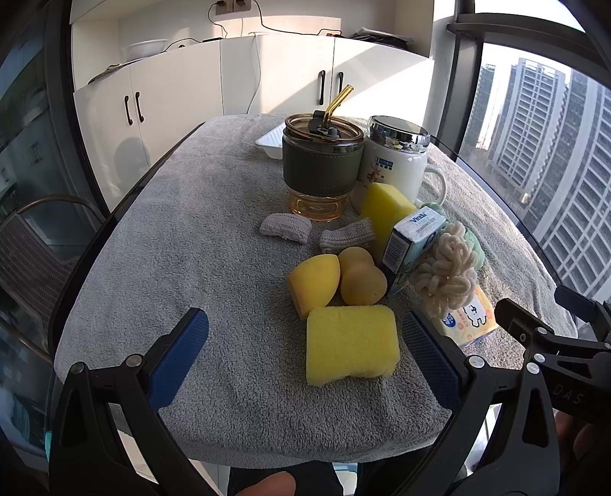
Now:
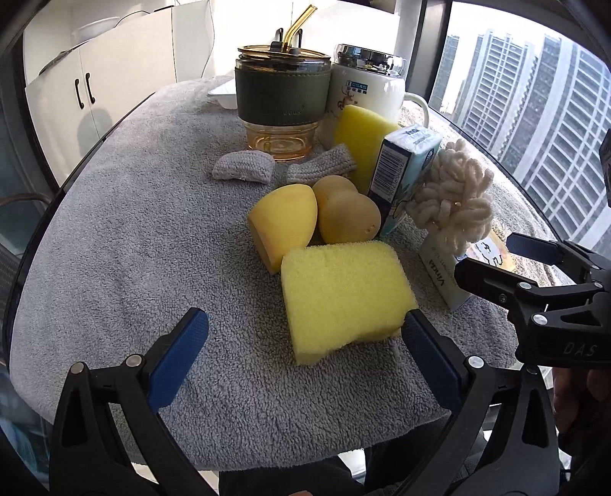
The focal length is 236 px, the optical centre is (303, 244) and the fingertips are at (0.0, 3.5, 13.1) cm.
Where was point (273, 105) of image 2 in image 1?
[312, 179]
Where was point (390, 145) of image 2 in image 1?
[397, 233]
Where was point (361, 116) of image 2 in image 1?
[383, 196]
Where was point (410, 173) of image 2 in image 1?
[411, 255]
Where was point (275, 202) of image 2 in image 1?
[309, 271]
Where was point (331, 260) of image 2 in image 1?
[342, 318]
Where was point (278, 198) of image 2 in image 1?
[311, 268]
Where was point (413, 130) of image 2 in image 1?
[420, 216]
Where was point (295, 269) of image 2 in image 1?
[315, 321]
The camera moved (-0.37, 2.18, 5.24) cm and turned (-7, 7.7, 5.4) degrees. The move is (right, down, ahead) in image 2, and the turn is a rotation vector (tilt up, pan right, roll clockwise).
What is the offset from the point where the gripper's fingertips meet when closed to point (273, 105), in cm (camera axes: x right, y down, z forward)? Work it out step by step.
Same point in image 1: (312, 179)
Lens distortion: too large to triangulate
Depth ≈ 17.0 cm
Right of the camera ≈ -2.5 cm
Down from the camera ≈ -11.5 cm
Offset = (right, down, depth) - fingertips = (-2.5, -11.5, 17.0) - (0.0, 3.5, 13.1) = (-2.5, -15.0, 3.9) cm
Between the fingers? no
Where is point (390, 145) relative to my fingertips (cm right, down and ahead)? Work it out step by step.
Same point in image 1: (397, 233)
Lens distortion: too large to triangulate
Depth ≈ 11.9 cm
Right of the camera ≈ 4.9 cm
Down from the camera ≈ -5.6 cm
Offset = (right, down, depth) - fingertips = (4.9, -5.6, 11.9) - (0.0, 3.5, 13.1) = (4.9, -9.1, -1.2) cm
Between the fingers? no
